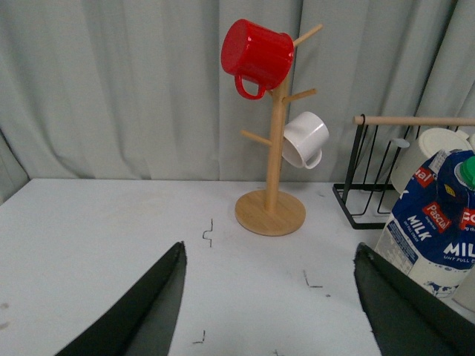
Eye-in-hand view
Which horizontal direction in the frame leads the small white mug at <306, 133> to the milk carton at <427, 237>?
right
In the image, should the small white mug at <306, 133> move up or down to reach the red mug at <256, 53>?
up
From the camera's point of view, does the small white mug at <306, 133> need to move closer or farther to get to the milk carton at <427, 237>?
closer
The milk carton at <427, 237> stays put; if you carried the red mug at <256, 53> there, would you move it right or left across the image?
right
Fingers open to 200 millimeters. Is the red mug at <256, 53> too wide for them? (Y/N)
N
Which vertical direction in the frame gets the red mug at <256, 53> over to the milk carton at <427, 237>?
down
